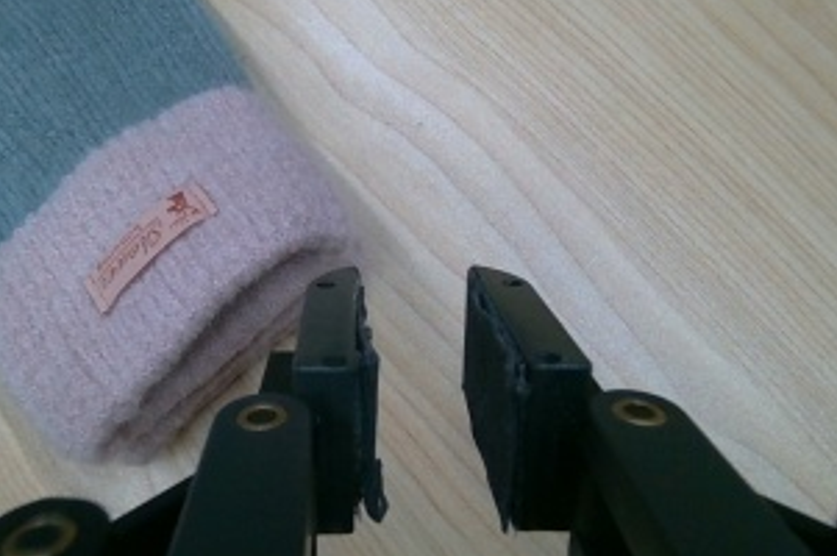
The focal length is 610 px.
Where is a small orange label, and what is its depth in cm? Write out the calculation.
Location: (148, 246)
Endpoints: (92, 293), (204, 192)
Size in pixels = √((204 - 92)² + (293 - 192)²) = 151 px
Physical size ≈ 3.1 cm
Distance = focal length × physical size / size in pixels = 610 × 3.1 / 151 = 12.5 cm
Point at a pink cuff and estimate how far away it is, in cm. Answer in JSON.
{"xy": [151, 304], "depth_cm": 12.1}
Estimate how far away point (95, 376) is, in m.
0.118
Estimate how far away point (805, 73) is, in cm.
18.4
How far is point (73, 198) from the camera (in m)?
0.132
